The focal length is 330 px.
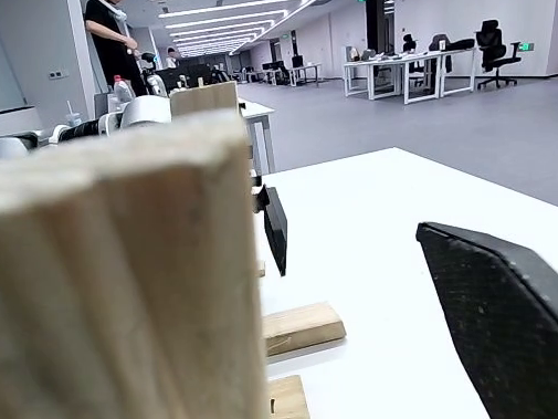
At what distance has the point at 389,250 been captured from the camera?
45.6 cm

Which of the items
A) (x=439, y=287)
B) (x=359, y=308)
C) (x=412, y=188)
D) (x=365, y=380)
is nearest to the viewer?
(x=439, y=287)

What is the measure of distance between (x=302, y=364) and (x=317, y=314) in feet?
0.16

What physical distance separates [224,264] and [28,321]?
0.03 m

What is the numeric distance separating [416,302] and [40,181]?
0.37 metres

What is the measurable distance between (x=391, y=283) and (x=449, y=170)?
0.40 m

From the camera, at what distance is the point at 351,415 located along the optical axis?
25.5 centimetres

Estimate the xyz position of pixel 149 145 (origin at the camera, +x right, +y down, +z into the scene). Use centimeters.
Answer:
(-2.4, -1.2, 6.0)

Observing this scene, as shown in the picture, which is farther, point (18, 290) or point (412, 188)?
point (412, 188)

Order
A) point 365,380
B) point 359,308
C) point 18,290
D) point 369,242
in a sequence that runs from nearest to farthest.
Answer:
1. point 18,290
2. point 365,380
3. point 359,308
4. point 369,242

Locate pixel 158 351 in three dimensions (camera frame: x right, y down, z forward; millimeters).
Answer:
(-22, 26, 60)

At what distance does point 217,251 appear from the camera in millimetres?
58

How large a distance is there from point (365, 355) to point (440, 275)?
0.25 meters

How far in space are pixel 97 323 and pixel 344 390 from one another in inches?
10.56

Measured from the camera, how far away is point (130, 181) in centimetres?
5.3

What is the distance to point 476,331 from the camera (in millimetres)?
72

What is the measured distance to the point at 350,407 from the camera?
261mm

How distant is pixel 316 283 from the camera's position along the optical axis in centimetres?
41.1

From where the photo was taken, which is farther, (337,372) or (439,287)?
(337,372)

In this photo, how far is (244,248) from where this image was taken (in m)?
0.06

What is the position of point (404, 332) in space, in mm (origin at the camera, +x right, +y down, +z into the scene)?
(119, 116, 322)

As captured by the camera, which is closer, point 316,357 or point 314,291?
point 316,357

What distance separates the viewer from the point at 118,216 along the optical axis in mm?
53
